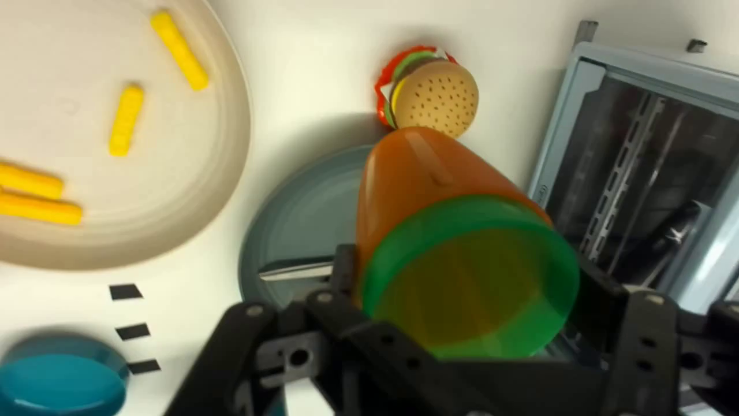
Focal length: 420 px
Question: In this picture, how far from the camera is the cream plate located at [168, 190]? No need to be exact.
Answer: 35 centimetres

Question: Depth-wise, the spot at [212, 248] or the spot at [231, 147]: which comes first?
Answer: the spot at [231, 147]

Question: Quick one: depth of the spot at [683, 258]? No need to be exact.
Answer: 27 centimetres

